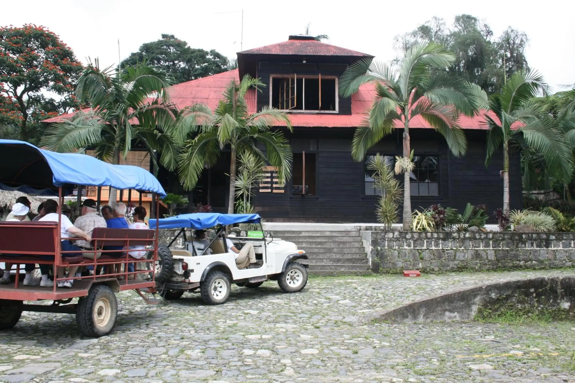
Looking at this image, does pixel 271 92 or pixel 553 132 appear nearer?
pixel 553 132

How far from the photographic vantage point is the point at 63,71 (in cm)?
2688

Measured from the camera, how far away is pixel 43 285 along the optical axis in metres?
6.28

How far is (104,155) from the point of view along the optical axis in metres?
14.6

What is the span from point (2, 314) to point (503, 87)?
14646 millimetres

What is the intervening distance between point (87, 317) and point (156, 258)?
1.65 meters

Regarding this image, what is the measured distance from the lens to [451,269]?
14070 millimetres

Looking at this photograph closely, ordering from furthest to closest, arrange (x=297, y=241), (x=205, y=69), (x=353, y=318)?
(x=205, y=69), (x=297, y=241), (x=353, y=318)

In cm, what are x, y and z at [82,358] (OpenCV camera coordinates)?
(-223, 181, 550)

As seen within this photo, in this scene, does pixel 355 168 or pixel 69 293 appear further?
pixel 355 168

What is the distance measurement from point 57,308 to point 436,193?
15.6m

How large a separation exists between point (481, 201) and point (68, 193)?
15160mm

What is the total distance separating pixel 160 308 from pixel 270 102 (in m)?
11.6

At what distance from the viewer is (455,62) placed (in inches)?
1134

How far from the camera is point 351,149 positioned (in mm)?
18641

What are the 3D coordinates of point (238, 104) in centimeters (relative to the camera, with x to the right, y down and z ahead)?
(-143, -255, 1477)

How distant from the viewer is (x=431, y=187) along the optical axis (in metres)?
19.4

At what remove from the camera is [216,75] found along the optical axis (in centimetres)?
2377

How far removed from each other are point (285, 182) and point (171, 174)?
17.1ft

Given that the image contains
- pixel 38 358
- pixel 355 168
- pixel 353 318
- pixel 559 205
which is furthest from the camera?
pixel 559 205

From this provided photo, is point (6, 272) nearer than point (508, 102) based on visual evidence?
Yes

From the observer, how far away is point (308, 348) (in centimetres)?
612

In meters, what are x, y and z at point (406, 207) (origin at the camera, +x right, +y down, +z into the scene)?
(3.47, 0.47, 14.82)
